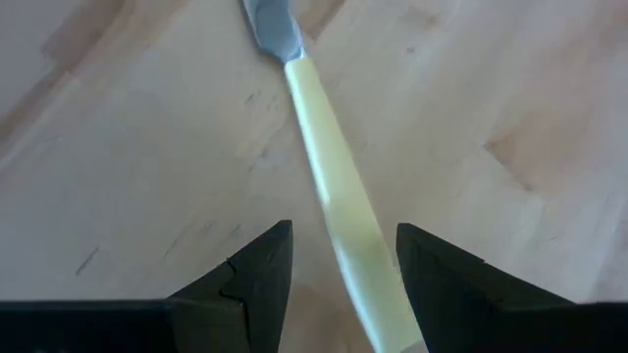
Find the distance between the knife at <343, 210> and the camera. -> About 11.7 centimeters.
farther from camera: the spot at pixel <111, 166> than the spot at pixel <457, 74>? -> No.
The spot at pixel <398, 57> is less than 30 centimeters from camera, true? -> Yes.
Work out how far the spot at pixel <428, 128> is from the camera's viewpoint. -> About 13.6 centimeters.
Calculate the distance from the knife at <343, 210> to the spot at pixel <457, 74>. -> About 8.4 centimeters.
